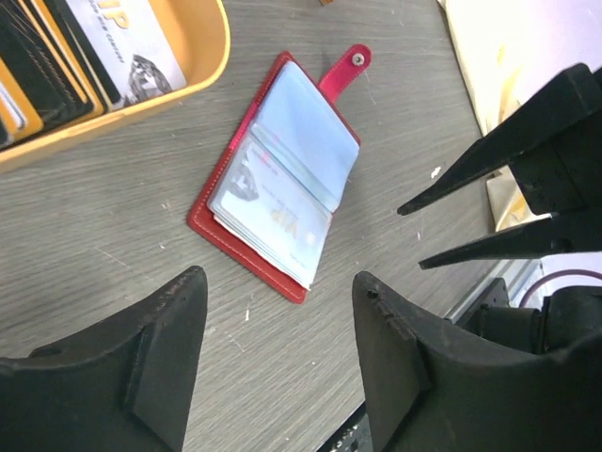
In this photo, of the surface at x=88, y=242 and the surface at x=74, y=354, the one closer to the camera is the surface at x=74, y=354.
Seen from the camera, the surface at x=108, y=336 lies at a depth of 3.2 inches.
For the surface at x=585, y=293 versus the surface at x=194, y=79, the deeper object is the surface at x=585, y=293.
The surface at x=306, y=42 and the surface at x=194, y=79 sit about 5.4 inches from each other.
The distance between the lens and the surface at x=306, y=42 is 12.8 inches.
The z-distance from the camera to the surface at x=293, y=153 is 11.3 inches.
